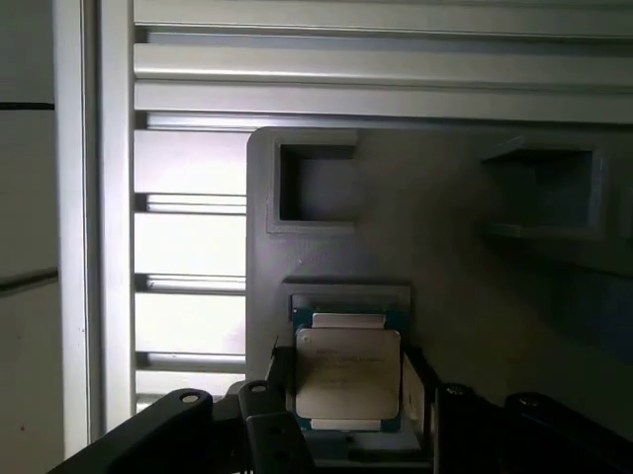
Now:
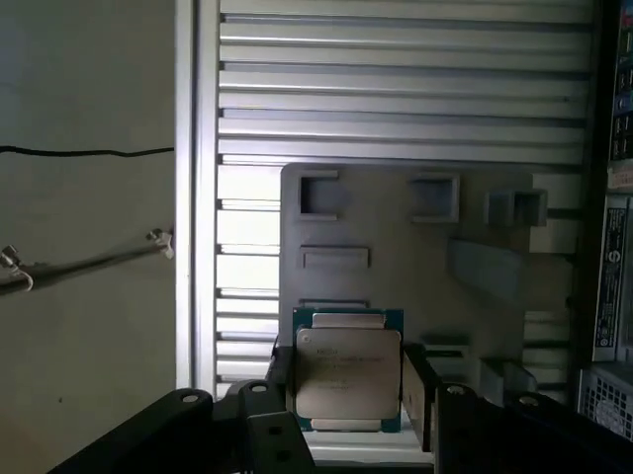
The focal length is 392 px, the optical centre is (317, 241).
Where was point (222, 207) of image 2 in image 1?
[145, 208]
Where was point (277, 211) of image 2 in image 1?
[242, 215]
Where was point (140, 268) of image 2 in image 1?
hidden
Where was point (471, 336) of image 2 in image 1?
hidden
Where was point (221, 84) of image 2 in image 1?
out of view
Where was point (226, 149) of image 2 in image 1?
[151, 103]
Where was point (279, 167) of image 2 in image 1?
[245, 134]
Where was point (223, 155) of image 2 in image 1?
[144, 114]
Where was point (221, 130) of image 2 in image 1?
[139, 69]
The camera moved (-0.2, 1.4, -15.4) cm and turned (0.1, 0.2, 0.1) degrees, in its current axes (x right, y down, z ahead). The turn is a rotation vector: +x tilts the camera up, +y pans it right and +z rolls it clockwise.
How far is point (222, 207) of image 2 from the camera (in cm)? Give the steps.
Same point in image 1: (145, 208)
Lens distortion: small
Corrected for the turn = (145, 208) rotated by (-0.1, -0.2, -0.1) degrees = (143, 209)
Shift in x = 143 - 222 = -79 px
Pixels from centre = 143 - 317 = -174 px
Depth = (focal length · move right - pixels from centre · move ahead) / shift = (392 · (-0.2) - (-174) · (-15.4)) / (-79) = (-78.4 - 2679.6) / (-79) = -2758 / (-79) = 34.9 cm
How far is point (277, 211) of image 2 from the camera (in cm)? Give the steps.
Same point in image 1: (242, 215)
Lens distortion: small
Corrected for the turn = (242, 215) rotated by (-0.1, -0.2, -0.1) degrees = (241, 216)
Shift in x = 241 - 277 = -36 px
Pixels from centre = 241 - 317 = -76 px
Depth = (focal length · move right - pixels from centre · move ahead) / shift = (392 · (-0.2) - (-76) · (-15.4)) / (-36) = (-78.4 - 1170.4) / (-36) = -1248.8 / (-36) = 34.7 cm
